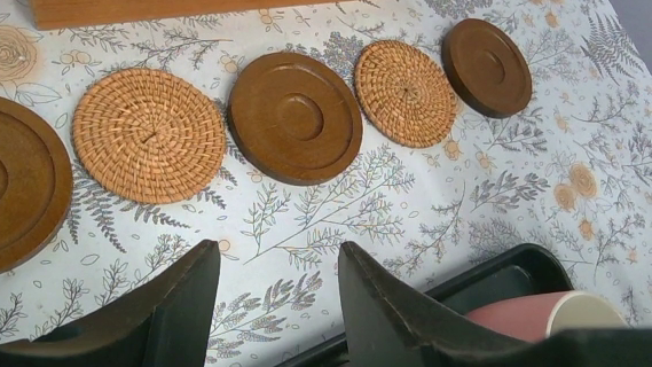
What advance is still needed to bring the fingertips level with the tan woven coaster at pixel (149, 133), in centimeters? Roughly 14.0 cm.
Relative to the hand, does the mauve cup at pixel (533, 317) fall on the left or right? I'd say right.
Work out how far the mauve cup at pixel (533, 317) is from the camera's viewpoint. [centimeters] 25.8 cm or so.
Looking at the image, is the tan woven coaster at pixel (149, 133) situated on the gripper's left or right? left
